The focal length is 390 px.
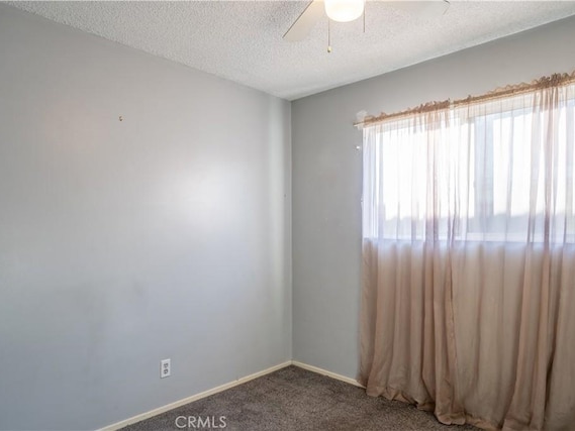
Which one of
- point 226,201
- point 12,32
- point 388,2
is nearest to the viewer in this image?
point 388,2

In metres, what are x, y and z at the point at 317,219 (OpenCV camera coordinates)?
(0.27, 0.04, 3.48)

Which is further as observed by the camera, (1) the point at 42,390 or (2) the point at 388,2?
(1) the point at 42,390

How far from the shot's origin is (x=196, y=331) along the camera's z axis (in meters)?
2.91

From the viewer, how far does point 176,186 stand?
111 inches

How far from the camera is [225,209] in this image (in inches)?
124

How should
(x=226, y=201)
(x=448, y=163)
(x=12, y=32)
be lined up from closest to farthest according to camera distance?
(x=12, y=32), (x=448, y=163), (x=226, y=201)

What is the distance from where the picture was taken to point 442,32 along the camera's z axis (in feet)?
7.80

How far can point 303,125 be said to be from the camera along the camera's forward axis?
3599 mm

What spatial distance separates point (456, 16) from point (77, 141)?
231 centimetres

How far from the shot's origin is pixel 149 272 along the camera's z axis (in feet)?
8.70

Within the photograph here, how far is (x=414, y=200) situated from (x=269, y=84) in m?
1.53

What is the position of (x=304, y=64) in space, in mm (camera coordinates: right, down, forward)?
(125, -1103, 2836)

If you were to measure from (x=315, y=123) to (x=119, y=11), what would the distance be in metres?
1.81

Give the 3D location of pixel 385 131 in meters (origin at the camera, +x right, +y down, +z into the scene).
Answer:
(0.75, -0.64, 2.97)

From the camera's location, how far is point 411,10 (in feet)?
5.78

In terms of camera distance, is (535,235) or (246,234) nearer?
(535,235)

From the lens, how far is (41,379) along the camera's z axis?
7.14ft

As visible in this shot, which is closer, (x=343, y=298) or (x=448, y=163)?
(x=448, y=163)

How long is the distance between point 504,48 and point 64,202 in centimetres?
284

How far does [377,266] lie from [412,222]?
462 millimetres

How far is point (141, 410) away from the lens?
259 centimetres

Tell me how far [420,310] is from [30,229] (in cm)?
251
